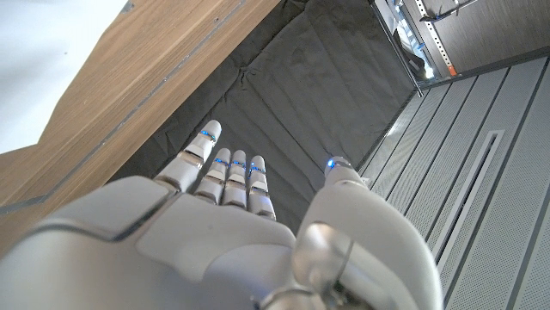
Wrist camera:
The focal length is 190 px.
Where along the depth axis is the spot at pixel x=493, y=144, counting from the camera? 135.7 cm
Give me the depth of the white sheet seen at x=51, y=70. 16.6 cm
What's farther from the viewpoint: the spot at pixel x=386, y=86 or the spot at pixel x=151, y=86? The spot at pixel x=386, y=86
